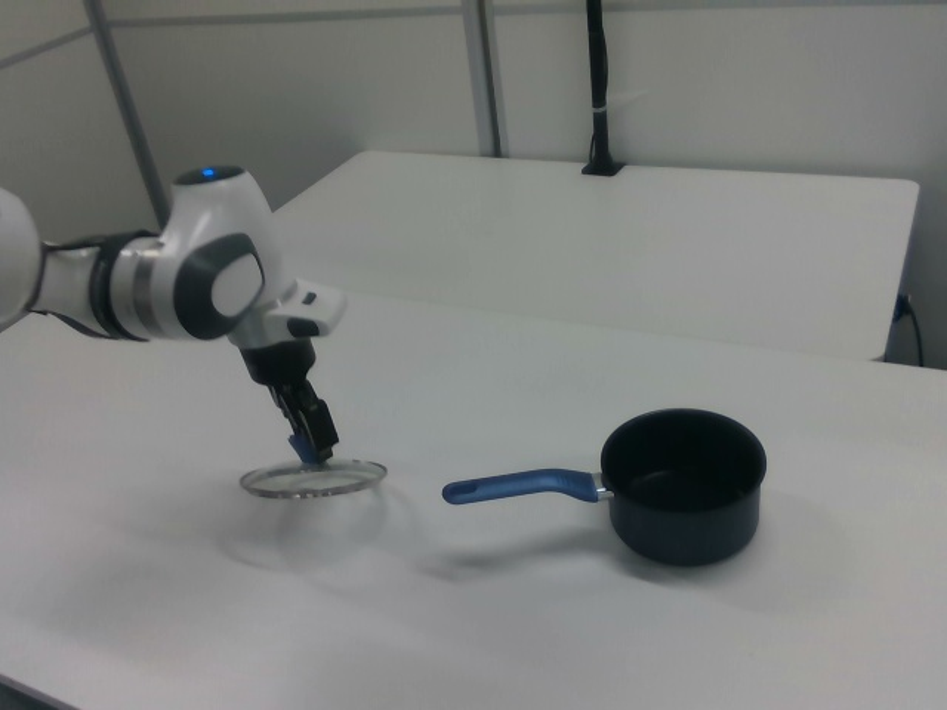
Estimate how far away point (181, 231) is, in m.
0.82
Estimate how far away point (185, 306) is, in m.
0.80
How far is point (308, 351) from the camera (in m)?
0.97
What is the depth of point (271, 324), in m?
0.91
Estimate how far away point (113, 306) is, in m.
0.82
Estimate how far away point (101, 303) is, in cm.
82.6
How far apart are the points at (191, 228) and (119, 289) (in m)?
0.09
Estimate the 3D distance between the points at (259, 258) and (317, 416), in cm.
18.6
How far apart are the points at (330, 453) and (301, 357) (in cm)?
12.8
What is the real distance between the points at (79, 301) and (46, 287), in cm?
4.3
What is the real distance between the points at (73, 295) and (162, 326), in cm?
8.9
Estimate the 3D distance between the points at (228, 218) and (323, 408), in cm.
23.2
